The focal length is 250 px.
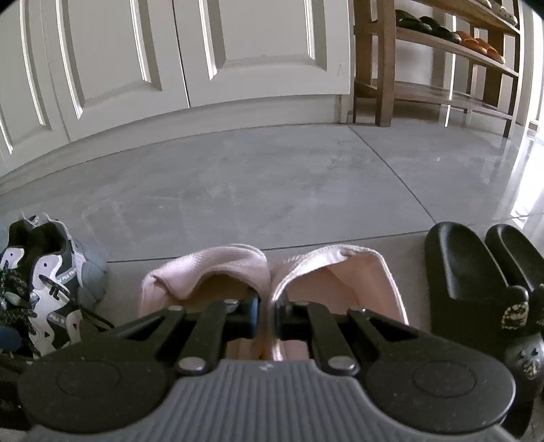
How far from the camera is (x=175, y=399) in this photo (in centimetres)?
4.0

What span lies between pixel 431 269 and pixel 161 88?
0.64 metres

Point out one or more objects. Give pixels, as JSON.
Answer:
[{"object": "sneakers", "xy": [44, 282]}, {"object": "wooden shoe rack", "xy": [442, 51]}]

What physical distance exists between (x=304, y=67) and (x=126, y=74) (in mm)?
429

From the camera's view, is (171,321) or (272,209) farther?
(272,209)

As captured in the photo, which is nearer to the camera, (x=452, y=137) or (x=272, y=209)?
(x=272, y=209)

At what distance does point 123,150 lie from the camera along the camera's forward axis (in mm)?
608

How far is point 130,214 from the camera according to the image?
37.1 cm

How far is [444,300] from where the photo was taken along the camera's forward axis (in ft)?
0.62

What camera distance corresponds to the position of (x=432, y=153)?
0.47 meters

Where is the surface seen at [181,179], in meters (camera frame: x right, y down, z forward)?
(-0.166, -0.094, 0.441)

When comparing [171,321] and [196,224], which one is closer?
[171,321]

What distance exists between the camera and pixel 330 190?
37.6 cm

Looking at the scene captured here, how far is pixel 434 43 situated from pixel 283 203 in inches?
24.99

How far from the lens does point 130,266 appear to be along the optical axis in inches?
11.24

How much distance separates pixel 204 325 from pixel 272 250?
22.2cm

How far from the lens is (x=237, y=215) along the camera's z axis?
0.35m

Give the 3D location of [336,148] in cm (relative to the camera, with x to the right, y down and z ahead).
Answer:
(13.4, -16.8, 49.1)
